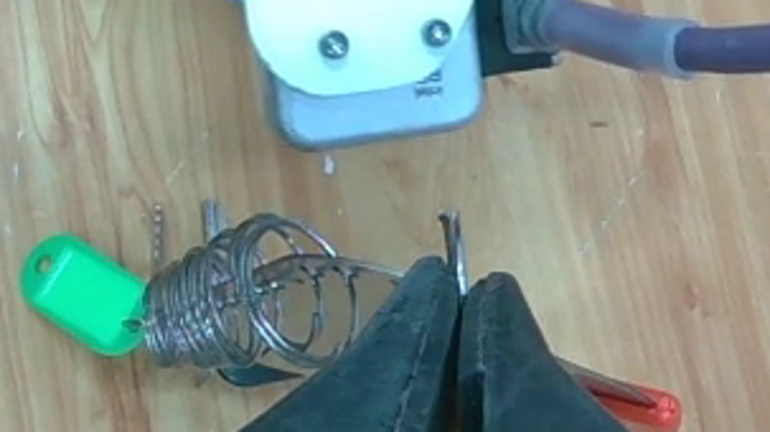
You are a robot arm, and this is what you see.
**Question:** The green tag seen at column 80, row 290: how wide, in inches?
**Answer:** Something like 0.9 inches.

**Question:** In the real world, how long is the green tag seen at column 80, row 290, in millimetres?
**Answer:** Somewhere around 38 millimetres.

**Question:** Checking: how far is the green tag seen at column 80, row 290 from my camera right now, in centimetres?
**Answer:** That's 29.9 centimetres.

